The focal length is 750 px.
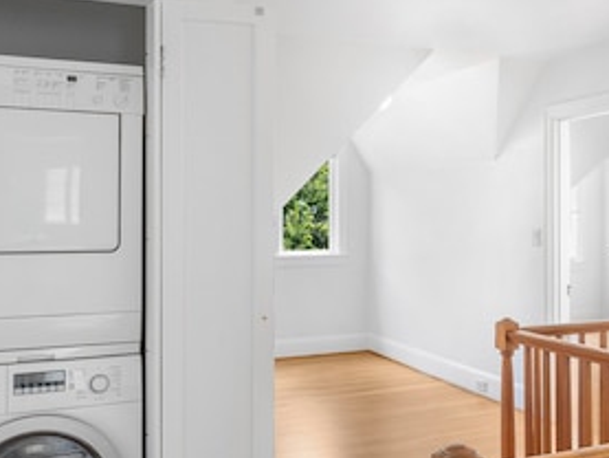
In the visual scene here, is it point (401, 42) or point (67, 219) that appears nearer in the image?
point (67, 219)

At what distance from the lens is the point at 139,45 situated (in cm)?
304

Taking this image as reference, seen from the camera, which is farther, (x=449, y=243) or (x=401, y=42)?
(x=449, y=243)

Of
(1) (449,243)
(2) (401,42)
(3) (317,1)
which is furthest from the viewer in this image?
(1) (449,243)

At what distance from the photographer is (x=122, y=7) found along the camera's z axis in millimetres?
2977

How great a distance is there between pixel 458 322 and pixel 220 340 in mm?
3969

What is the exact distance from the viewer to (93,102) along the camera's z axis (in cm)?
240

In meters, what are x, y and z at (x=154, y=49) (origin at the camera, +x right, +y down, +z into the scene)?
(-0.44, -0.54, 2.30)

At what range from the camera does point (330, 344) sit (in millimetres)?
7271

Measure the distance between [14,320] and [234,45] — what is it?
107cm

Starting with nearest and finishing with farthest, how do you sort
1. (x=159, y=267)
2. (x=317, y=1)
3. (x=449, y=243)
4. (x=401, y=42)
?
(x=159, y=267), (x=317, y=1), (x=401, y=42), (x=449, y=243)

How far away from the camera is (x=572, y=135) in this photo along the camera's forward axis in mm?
5237

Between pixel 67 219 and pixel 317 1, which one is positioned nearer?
pixel 67 219

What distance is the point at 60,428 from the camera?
2325 millimetres

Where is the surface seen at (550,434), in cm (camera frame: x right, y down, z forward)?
(110, 92, 325)

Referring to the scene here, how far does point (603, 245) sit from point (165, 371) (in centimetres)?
736

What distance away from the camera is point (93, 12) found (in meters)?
3.01

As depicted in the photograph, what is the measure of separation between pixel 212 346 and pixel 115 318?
0.35 meters

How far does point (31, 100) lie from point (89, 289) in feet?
1.98

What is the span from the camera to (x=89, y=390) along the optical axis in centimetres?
238

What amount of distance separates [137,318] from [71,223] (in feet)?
1.19

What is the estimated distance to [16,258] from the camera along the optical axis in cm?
234

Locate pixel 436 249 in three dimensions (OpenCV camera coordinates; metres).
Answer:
(1.14, 0.18, 6.30)
